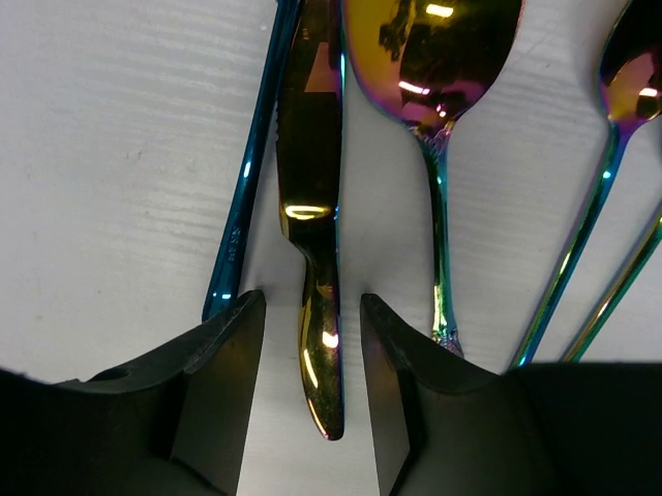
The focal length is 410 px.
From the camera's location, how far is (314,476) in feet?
0.67

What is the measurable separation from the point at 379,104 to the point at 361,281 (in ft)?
0.20

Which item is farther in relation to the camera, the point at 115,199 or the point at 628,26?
the point at 115,199

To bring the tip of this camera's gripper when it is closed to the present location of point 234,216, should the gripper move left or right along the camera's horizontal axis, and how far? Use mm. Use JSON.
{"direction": "left", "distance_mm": 25}

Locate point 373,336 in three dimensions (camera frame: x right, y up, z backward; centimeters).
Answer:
(1.3, -2.3, -11.1)

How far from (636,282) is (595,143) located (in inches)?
2.25

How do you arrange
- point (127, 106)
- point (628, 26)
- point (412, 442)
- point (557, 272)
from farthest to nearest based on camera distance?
point (557, 272) → point (127, 106) → point (628, 26) → point (412, 442)

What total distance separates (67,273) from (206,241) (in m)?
0.06

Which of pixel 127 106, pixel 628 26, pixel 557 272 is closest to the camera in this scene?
pixel 628 26

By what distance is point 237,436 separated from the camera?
11.0 cm

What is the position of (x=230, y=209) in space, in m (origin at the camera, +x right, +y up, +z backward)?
(-0.032, 0.015, -0.133)

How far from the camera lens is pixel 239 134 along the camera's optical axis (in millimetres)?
121

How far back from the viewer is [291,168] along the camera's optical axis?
121 mm

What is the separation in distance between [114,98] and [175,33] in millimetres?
27

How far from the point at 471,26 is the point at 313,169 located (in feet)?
0.18

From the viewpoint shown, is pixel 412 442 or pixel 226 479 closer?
pixel 412 442

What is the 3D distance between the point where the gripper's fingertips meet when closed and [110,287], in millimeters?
76

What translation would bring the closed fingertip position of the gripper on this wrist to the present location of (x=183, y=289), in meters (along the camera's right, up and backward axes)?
(-0.048, 0.004, 0.000)

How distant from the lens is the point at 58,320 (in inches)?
6.28

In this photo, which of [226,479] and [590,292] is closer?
[226,479]

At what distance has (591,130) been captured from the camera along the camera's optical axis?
0.12 m

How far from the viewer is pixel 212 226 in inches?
5.37

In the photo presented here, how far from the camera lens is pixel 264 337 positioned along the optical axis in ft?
0.52

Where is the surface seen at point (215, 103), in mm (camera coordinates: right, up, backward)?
(-32, 44, -117)

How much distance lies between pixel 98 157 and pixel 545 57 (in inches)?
5.28

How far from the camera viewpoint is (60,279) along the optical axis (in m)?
0.15

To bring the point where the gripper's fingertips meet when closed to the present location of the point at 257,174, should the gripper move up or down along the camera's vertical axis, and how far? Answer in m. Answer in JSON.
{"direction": "up", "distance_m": 0.042}
